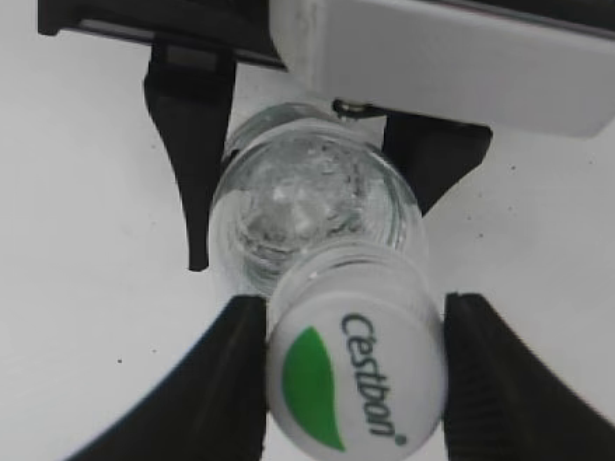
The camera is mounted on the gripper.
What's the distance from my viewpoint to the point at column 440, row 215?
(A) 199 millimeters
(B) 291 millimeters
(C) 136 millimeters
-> (B)
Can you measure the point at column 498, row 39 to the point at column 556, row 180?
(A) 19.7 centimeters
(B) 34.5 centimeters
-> (A)
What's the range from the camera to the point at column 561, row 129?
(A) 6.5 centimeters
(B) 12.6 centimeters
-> (B)
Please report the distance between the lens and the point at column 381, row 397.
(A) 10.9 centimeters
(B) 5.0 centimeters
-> (A)
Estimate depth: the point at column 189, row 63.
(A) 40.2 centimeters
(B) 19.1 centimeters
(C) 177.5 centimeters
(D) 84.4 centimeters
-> (B)
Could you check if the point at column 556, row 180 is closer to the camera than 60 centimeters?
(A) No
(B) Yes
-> (B)
